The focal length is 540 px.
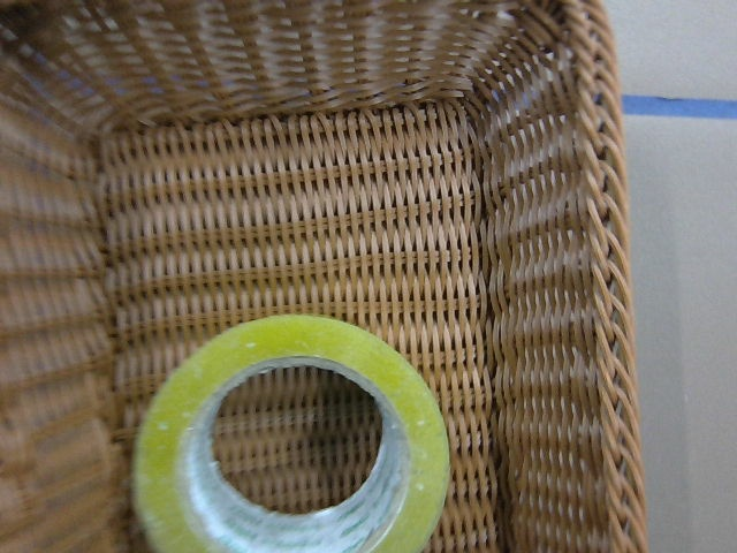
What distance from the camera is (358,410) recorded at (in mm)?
242

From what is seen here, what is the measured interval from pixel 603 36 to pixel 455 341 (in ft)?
0.44

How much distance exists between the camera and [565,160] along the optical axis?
0.20m

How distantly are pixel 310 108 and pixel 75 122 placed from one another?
9.7 cm

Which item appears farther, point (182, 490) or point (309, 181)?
point (309, 181)

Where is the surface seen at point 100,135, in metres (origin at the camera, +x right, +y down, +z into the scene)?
(-0.115, -0.062, 0.230)

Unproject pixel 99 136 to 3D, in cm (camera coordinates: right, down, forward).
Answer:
(-11.6, -6.2, 23.0)

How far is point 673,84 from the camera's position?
0.27 meters

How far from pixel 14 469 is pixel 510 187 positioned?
220 mm

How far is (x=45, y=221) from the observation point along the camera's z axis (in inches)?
8.26

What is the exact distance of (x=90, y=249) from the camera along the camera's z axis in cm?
22.9

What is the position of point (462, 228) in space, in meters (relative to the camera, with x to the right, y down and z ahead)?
(0.043, -0.023, 0.246)

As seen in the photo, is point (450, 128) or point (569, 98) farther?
point (450, 128)

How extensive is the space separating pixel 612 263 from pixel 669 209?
0.10 m

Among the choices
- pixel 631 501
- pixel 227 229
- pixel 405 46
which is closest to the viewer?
pixel 631 501

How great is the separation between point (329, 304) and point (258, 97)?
0.10 m

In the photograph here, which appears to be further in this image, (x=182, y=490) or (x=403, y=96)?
(x=403, y=96)

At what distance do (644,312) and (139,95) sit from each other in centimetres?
25.6

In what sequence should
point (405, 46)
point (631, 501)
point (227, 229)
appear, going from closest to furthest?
point (631, 501), point (405, 46), point (227, 229)

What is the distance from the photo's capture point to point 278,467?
240 millimetres

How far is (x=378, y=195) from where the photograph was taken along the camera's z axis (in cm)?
24.4

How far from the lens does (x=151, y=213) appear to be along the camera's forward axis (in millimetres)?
234

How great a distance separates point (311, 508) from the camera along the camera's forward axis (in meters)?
0.24
